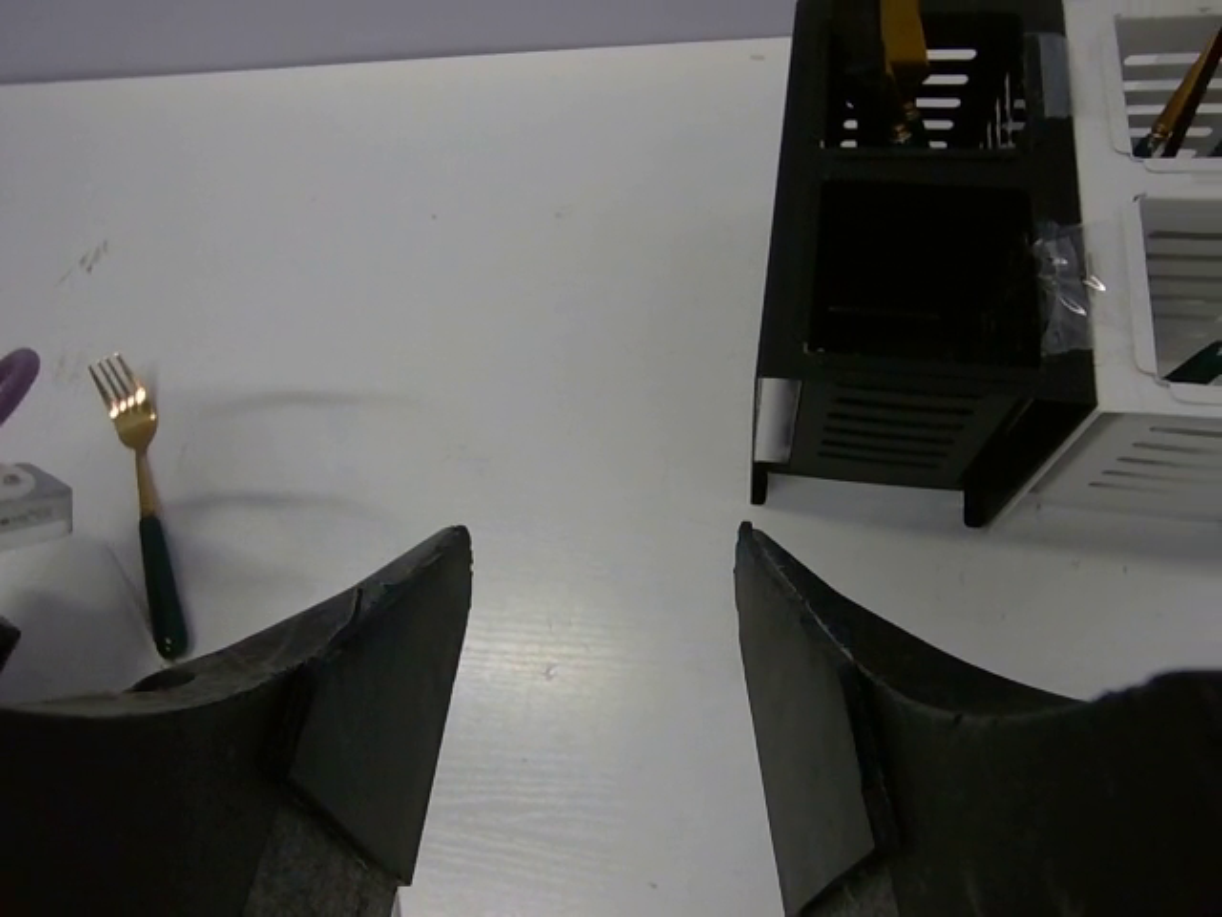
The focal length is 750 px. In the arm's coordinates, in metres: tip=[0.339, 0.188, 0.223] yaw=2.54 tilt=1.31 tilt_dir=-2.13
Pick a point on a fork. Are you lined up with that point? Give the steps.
Fork: at (125, 396)
Going straight down, the gripper lands at: (697, 689)
Offset right in the picture ≈ -0.335 m
Offset up in the picture ≈ 0.170 m
Picture right, in the arm's axes = (cos(yaw), sin(yaw)) = (cos(2.54), sin(2.54)) = (-0.824, 0.566)
Picture up, in the arm's axes = (-sin(yaw), cos(yaw)) = (-0.566, -0.824)
Move = offset right × picture right + offset up × picture up = -0.335 × (-0.824, 0.566) + 0.170 × (-0.566, -0.824) = (0.180, -0.330) m
Target = tip + move = (0.339, 0.188) + (0.180, -0.330) = (0.519, -0.142) m
Distance to move = √(0.180² + (-0.330)²) = 0.376 m
Lined up (within 0.02 m)? 0.376 ≥ 0.02, so no
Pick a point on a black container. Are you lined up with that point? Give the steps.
Black container: at (902, 300)
Going straight down, the gripper lands at: (697, 689)
Offset right in the picture ≈ 0.104 m
Offset up in the picture ≈ 0.160 m
Picture right, in the arm's axes = (cos(yaw), sin(yaw)) = (cos(2.54), sin(2.54)) = (-0.824, 0.566)
Picture up, in the arm's axes = (-sin(yaw), cos(yaw)) = (-0.566, -0.824)
Move = offset right × picture right + offset up × picture up = 0.104 × (-0.824, 0.566) + 0.160 × (-0.566, -0.824) = (-0.176, -0.073) m
Target = tip + move = (0.339, 0.188) + (-0.176, -0.073) = (0.163, 0.115) m
Distance to move = √((-0.176)² + (-0.073)²) = 0.191 m
Lined up (within 0.02 m)? 0.191 ≥ 0.02, so no
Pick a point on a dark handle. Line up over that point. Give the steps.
Dark handle: at (167, 619)
Going straight down, the gripper lands at: (697, 689)
Offset right in the picture ≈ -0.268 m
Offset up in the picture ≈ 0.035 m
Picture right, in the arm's axes = (cos(yaw), sin(yaw)) = (cos(2.54), sin(2.54)) = (-0.824, 0.566)
Picture up, in the arm's axes = (-sin(yaw), cos(yaw)) = (-0.566, -0.824)
Move = offset right × picture right + offset up × picture up = -0.268 × (-0.824, 0.566) + 0.035 × (-0.566, -0.824) = (0.201, -0.181) m
Target = tip + move = (0.339, 0.188) + (0.201, -0.181) = (0.540, 0.007) m
Distance to move = √(0.201² + (-0.181)²) = 0.270 m
Lined up already (within 0.02 m)? 0.270 ≥ 0.02, so no
